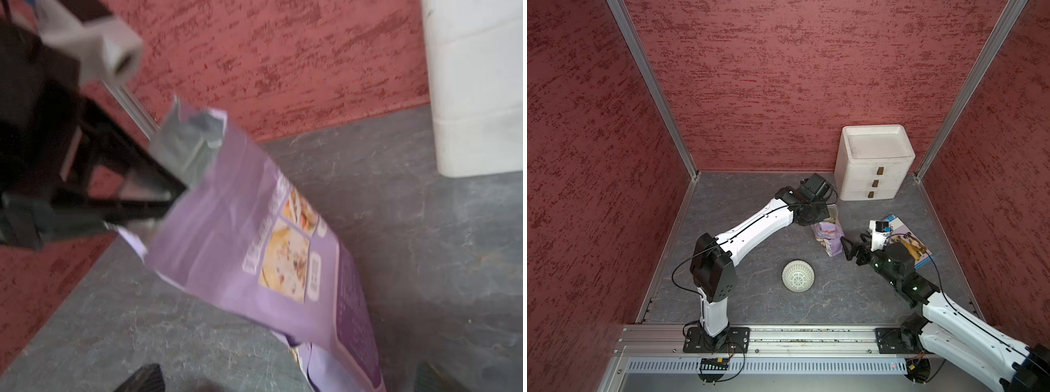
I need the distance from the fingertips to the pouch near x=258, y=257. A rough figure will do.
0.07m
